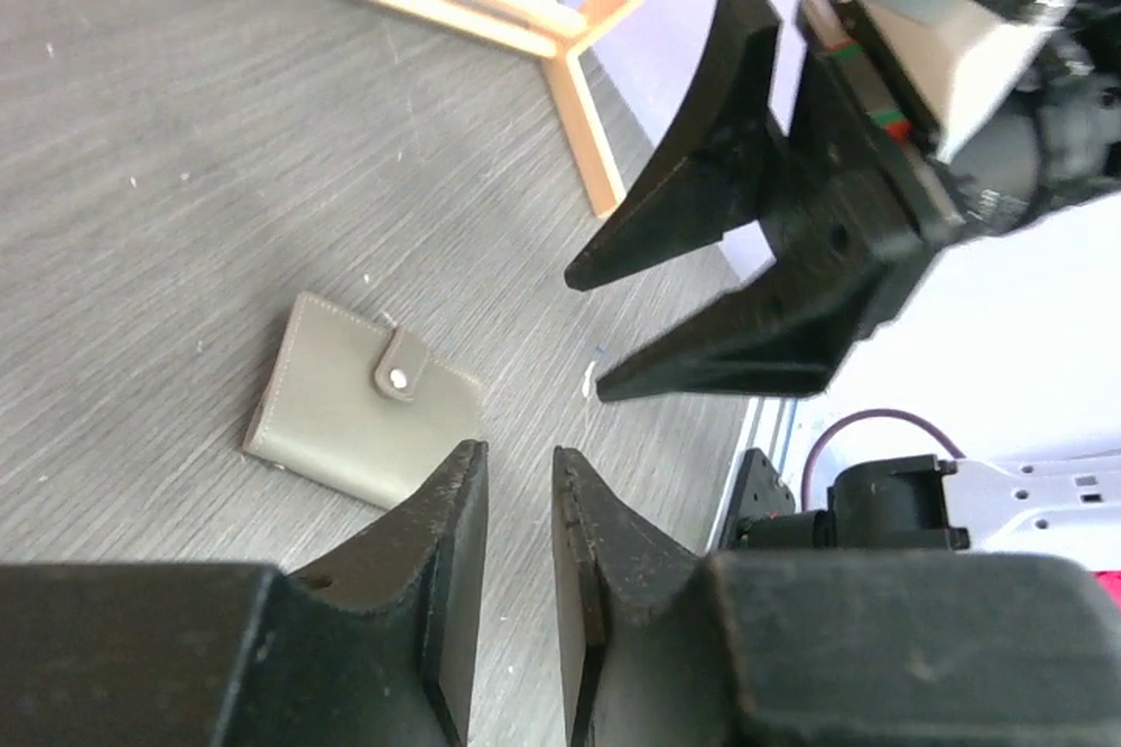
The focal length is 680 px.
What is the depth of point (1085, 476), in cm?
36.1
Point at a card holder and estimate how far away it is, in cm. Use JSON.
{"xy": [369, 411], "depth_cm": 29.0}
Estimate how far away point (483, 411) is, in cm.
36.2
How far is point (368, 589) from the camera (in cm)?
7.2
